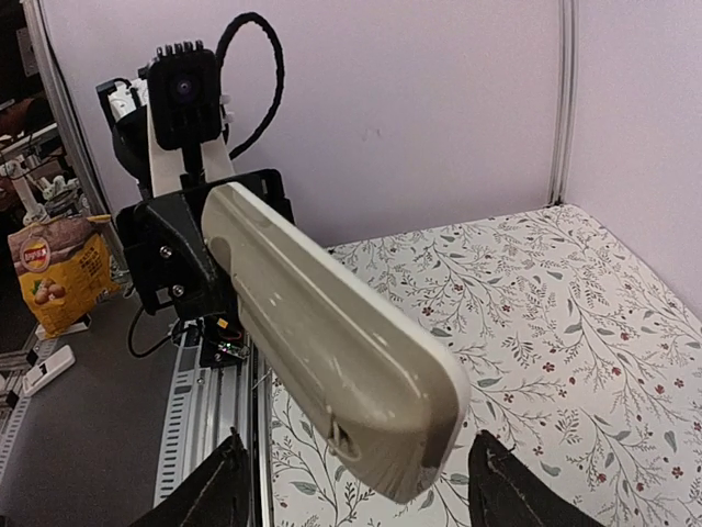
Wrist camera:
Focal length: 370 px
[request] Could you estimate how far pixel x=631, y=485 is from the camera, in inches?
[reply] ~11.4 inches
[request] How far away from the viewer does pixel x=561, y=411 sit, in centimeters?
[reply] ~39.5 centimeters
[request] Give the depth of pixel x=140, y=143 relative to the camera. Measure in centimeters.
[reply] ~22.6 centimeters
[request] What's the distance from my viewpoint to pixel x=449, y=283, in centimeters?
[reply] ~62.1 centimeters
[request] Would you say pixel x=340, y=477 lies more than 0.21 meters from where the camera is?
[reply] Yes
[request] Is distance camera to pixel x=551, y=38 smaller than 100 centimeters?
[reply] Yes
